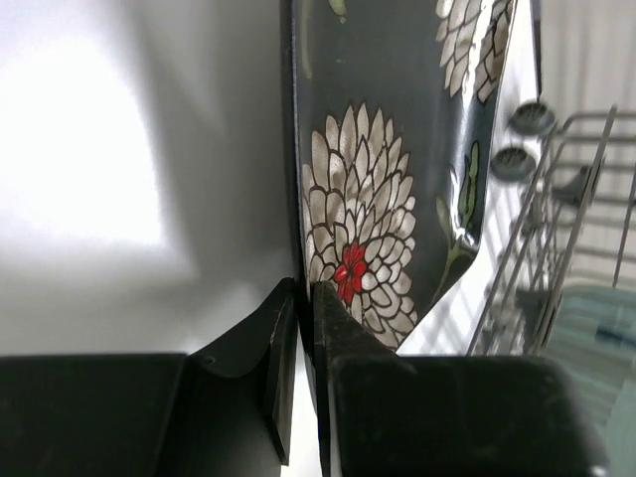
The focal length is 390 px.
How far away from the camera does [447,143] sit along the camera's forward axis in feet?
0.679

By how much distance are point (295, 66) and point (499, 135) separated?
0.839 ft

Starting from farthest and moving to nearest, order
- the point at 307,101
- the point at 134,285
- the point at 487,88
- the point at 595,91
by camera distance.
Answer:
1. the point at 595,91
2. the point at 487,88
3. the point at 307,101
4. the point at 134,285

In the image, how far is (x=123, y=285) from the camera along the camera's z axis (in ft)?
0.370

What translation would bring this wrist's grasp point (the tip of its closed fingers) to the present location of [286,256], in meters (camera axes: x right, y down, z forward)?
(-0.008, -0.011, 0.013)

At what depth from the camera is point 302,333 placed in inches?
5.34

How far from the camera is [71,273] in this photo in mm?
101

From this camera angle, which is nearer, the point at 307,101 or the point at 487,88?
the point at 307,101

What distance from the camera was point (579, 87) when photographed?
0.415 m

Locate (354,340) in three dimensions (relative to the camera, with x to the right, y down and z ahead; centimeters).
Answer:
(0.7, 2.1, 8.6)

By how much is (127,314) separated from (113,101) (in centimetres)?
6.0

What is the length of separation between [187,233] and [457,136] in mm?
155

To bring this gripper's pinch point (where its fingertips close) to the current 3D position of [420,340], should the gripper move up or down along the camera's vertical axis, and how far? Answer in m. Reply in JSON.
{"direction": "down", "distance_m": 0.055}

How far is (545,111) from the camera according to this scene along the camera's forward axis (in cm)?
32.7

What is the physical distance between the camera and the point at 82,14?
3.64 inches

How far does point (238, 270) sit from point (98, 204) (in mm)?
54

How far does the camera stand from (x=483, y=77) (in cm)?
20.8

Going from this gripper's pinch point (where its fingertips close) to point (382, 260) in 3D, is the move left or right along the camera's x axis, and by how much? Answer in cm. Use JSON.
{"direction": "right", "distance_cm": 3.5}

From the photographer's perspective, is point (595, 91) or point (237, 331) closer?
point (237, 331)

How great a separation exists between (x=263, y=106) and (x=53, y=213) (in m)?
0.075

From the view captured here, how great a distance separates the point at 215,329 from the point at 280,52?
101 mm

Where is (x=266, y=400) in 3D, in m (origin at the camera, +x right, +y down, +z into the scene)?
(-0.009, 0.027, 0.066)

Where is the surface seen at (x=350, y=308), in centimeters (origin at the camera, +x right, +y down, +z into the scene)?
(1.3, 2.8, 17.0)

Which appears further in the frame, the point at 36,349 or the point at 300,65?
the point at 300,65

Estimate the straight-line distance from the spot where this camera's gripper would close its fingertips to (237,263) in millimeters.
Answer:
27

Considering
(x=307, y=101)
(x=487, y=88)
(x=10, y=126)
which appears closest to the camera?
(x=10, y=126)

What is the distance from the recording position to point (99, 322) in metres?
0.109
